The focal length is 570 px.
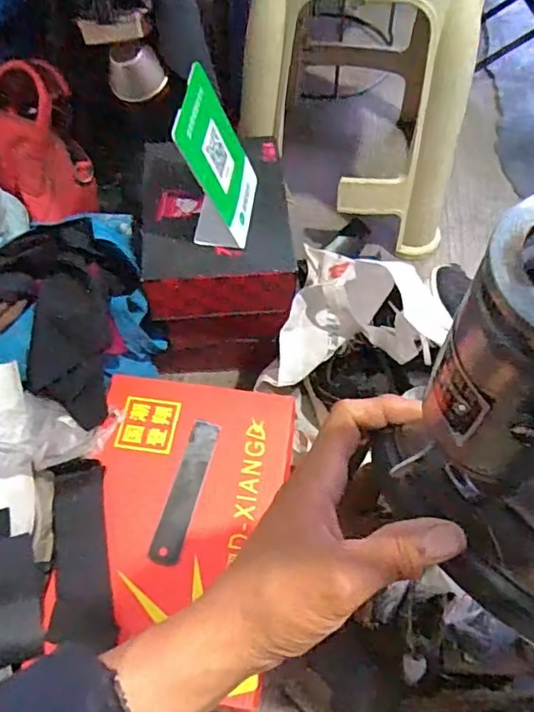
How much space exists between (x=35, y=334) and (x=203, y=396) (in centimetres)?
19.7

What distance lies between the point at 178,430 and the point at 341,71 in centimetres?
76.0

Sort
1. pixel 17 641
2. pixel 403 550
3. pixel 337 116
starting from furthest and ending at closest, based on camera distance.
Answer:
1. pixel 337 116
2. pixel 17 641
3. pixel 403 550

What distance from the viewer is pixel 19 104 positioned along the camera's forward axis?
2.564ft

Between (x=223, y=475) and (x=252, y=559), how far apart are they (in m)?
0.36

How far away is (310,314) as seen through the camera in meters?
0.69

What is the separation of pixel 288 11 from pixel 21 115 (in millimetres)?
399

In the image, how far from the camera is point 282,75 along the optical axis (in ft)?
2.27

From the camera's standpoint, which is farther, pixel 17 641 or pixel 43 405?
pixel 43 405

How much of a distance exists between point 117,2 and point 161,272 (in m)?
0.28

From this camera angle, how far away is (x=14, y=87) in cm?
77.2

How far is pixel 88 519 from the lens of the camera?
0.59 metres

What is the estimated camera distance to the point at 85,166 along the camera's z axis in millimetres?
788

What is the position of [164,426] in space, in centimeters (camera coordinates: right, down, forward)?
(-11.7, 8.0, 64.6)

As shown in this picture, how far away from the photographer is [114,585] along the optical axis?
0.56 metres

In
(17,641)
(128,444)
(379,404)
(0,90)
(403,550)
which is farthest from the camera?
(0,90)

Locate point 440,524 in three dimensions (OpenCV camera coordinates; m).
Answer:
(0.083, 0.081, 0.273)

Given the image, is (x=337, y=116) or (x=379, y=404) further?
(x=337, y=116)

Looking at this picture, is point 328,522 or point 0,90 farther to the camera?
point 0,90

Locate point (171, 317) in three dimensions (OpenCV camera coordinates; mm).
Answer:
(-112, -45, 667)

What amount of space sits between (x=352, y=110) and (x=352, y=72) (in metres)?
0.07

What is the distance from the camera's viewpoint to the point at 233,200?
606 millimetres

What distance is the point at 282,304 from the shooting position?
0.66 meters
